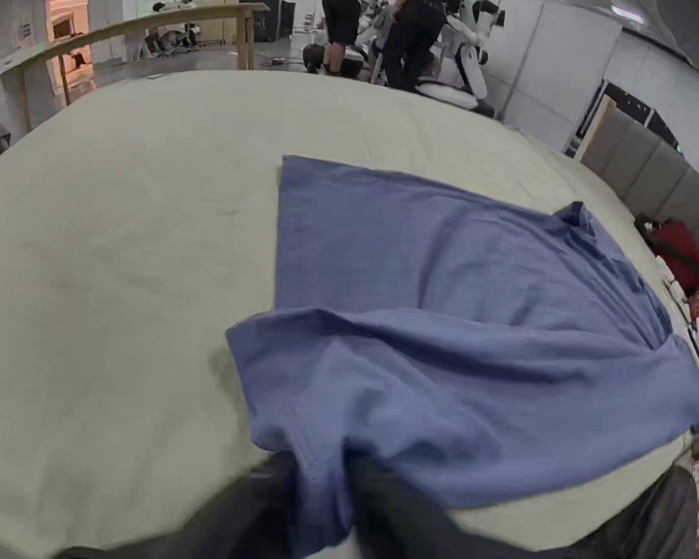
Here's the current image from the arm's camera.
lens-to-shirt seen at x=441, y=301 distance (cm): 20.5
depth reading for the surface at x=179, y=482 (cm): 10.6
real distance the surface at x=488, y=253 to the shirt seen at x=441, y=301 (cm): 9.0
